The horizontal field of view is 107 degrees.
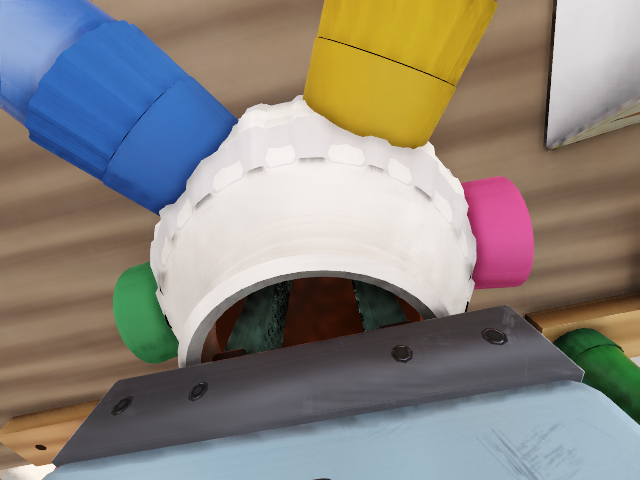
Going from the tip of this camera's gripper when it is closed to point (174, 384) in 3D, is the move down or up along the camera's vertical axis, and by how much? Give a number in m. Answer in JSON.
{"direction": "down", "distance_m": 0.024}

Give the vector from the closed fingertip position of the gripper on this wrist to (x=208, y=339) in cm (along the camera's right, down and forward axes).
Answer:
(-3.7, 2.0, -7.1)

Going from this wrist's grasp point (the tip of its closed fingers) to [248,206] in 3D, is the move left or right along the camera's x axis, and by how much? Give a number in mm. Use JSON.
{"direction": "left", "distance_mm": 21}

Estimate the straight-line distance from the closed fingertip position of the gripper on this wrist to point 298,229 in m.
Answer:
0.082

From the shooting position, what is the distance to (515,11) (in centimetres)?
16.8

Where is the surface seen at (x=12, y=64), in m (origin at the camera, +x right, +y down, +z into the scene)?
(-0.089, -0.051, 0.068)

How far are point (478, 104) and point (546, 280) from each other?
21.3 cm

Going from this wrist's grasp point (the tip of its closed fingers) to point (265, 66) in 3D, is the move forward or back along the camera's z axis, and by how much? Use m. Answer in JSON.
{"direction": "forward", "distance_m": 0.025}

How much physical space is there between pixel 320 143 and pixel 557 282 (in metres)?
0.335

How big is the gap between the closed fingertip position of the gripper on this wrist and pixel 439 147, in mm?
151

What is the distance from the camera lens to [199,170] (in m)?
0.089

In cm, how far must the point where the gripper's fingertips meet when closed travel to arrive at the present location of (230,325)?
8.1

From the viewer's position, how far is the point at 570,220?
0.772 feet

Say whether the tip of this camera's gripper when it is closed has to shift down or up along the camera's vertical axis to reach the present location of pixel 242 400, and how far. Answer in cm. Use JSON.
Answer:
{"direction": "down", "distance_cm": 2.2}

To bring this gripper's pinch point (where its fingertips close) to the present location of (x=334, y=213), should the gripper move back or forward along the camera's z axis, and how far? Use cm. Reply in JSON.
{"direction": "back", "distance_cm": 7.8}

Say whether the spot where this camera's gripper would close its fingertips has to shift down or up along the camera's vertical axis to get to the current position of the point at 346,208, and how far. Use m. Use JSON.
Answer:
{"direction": "up", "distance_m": 0.024}

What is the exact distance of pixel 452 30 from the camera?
0.070 meters

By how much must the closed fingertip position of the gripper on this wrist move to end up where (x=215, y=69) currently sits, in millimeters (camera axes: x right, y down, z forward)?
(-76, -142, 25)

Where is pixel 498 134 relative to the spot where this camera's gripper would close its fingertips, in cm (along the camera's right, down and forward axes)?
(15.4, -10.4, 4.9)
